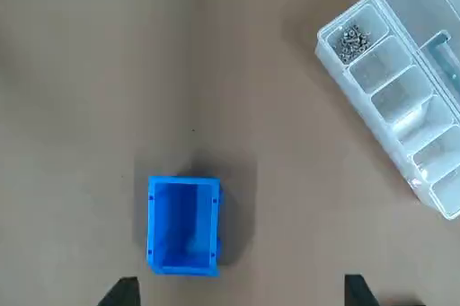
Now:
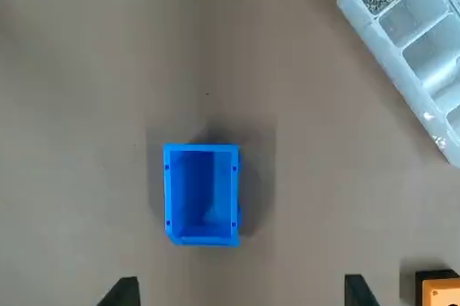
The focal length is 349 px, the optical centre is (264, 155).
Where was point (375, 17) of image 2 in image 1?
[347, 66]
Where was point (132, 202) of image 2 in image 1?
[116, 231]
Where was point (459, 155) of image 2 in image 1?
[425, 193]
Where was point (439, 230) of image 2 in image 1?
[412, 265]
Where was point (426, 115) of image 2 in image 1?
[395, 155]
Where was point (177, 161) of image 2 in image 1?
[161, 192]
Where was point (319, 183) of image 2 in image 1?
[297, 217]
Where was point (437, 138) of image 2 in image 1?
[407, 178]
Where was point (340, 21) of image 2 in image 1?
[317, 68]
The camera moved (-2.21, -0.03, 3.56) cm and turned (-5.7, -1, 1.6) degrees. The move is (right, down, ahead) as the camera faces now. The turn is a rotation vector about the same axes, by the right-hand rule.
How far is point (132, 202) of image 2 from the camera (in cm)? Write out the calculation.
Same point in image 1: (116, 231)
Lens distortion: small
Corrected for the turn = (116, 231) rotated by (5.7, 1, -1.6) degrees = (127, 199)
Disparity in x = 127 - 132 = -5 px, too small to triangulate
Estimated depth ≈ 61.8 cm
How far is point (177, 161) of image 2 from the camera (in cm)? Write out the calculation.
Same point in image 1: (161, 192)
Lens distortion: small
Corrected for the turn = (161, 192) rotated by (5.7, 1, -1.6) degrees = (169, 160)
Disparity in x = 169 - 177 = -8 px, too small to triangulate
Estimated depth ≈ 55.1 cm
